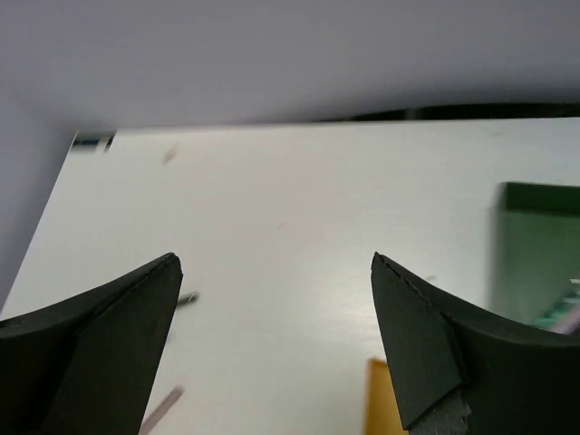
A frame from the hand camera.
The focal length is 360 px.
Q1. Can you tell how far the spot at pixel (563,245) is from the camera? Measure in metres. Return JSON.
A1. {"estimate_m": 0.383}

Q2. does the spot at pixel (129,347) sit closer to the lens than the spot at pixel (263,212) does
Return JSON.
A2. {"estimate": true}

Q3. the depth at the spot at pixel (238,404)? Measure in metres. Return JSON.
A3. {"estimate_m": 0.437}

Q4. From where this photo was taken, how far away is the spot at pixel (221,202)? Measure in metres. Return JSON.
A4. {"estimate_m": 0.552}

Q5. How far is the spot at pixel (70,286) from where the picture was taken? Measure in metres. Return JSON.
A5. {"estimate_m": 0.595}

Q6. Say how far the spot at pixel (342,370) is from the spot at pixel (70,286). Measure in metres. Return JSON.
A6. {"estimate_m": 0.474}

